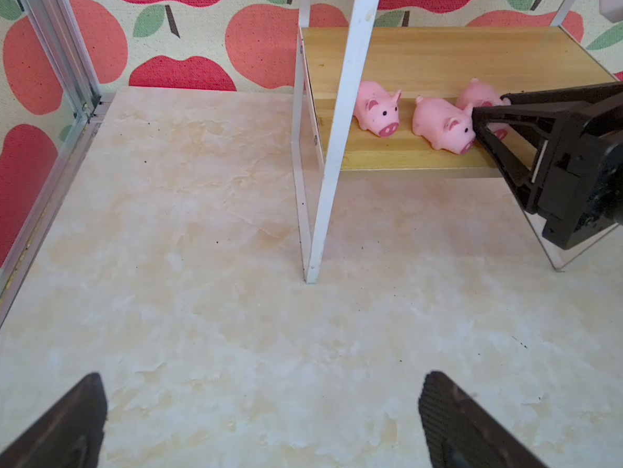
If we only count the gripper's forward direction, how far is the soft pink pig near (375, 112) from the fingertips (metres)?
0.200 metres
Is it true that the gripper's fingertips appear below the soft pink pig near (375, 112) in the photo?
Yes
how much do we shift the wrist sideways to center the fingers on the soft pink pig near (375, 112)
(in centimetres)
Right by 8.7 centimetres
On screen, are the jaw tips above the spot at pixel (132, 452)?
Yes
